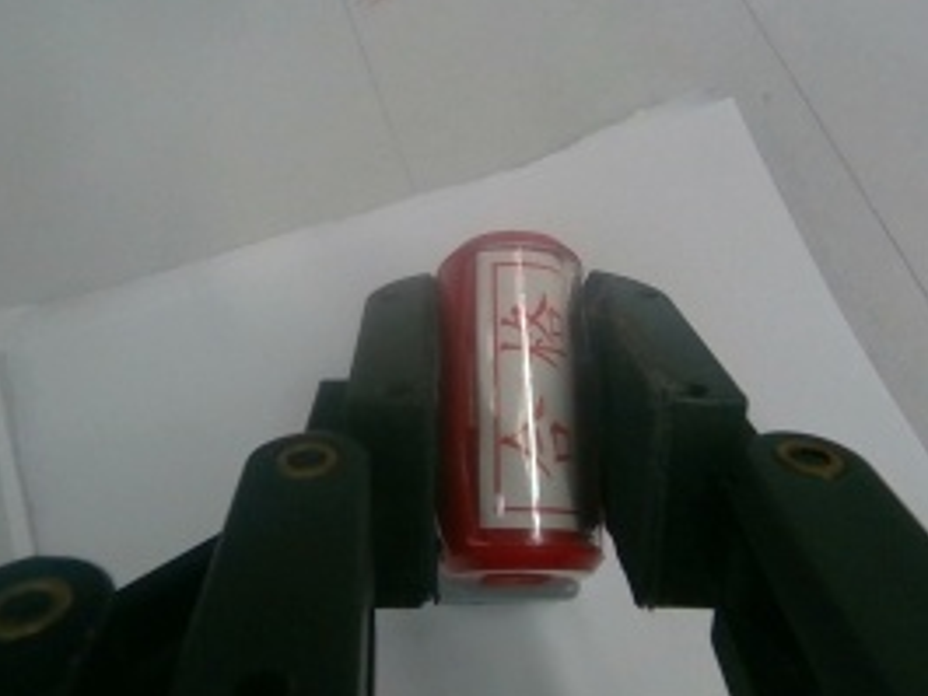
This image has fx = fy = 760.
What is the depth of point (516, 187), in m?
0.154
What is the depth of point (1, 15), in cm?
17.2
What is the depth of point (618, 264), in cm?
14.8
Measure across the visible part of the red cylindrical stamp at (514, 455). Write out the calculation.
Actual span ≈ 4.2 cm
Opposite edges: (499, 236), (523, 585)
Span in the image = √((523 − 499)² + (585 − 236)²) = 350 px
